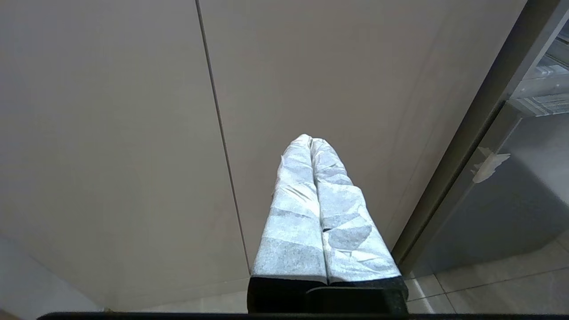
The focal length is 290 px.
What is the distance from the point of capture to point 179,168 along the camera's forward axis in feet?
1.992

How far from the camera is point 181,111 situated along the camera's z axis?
51.3 centimetres

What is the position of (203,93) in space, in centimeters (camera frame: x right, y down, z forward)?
(-13.9, -12.2, 49.5)

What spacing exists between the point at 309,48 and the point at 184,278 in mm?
819

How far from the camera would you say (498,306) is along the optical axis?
96.5 cm

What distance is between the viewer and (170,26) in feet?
1.362

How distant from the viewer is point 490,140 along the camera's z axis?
57.8 centimetres

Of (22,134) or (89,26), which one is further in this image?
(22,134)

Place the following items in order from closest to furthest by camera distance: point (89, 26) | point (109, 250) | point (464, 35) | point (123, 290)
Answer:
point (89, 26)
point (464, 35)
point (109, 250)
point (123, 290)

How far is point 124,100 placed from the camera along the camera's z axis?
0.483 meters

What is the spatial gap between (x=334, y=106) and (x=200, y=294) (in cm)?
83.6

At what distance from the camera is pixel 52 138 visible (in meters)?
0.512

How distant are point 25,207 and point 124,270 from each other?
337mm

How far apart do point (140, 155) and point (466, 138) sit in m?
0.688

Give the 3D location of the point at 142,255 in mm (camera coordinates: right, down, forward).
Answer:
(-405, 258, 812)

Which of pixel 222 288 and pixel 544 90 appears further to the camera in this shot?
pixel 222 288

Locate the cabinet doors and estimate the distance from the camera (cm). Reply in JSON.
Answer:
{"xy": [111, 133], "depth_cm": 52.4}

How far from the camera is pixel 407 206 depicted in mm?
848
